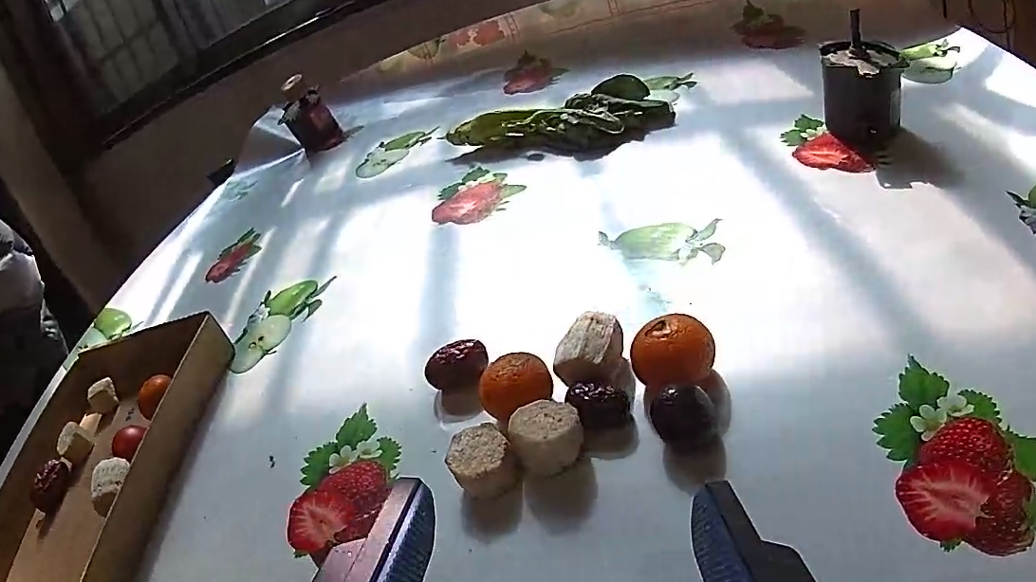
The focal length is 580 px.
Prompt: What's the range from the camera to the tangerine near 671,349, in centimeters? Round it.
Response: about 23 centimeters

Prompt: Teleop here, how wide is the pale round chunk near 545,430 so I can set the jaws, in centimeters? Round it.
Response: about 3 centimeters

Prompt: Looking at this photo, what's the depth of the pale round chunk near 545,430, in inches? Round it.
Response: about 9 inches

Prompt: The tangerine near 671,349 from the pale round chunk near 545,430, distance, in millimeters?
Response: about 59 millimeters

